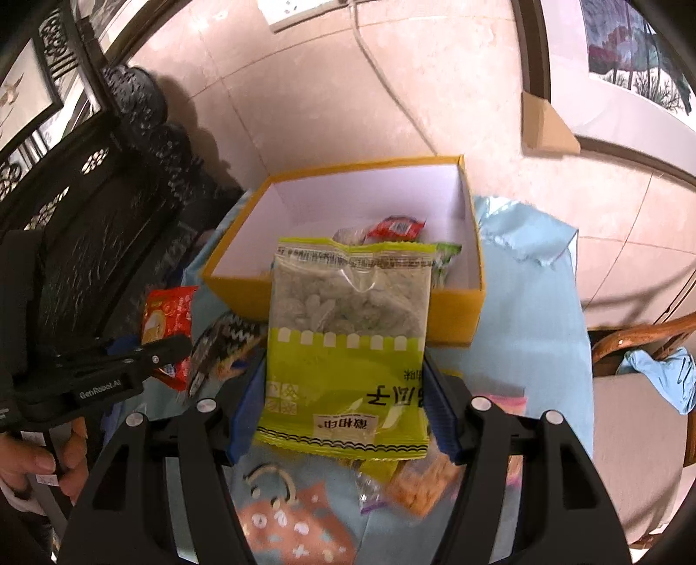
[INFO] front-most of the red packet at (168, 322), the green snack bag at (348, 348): The green snack bag.
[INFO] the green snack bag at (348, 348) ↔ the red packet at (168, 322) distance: 14.6 centimeters.
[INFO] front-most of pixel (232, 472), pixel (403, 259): Pixel (403, 259).
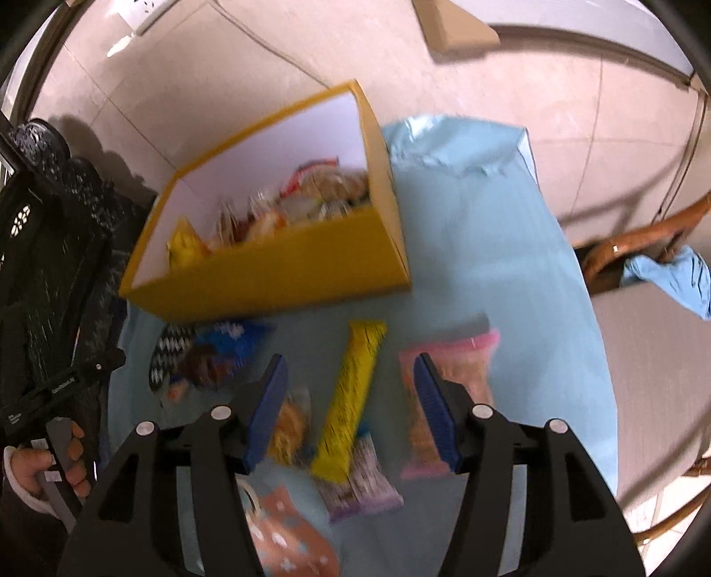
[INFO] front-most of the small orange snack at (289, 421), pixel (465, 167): The small orange snack at (289, 421).
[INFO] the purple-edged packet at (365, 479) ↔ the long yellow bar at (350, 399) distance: 6.6 centimeters.
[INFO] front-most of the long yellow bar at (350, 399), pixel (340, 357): The long yellow bar at (350, 399).
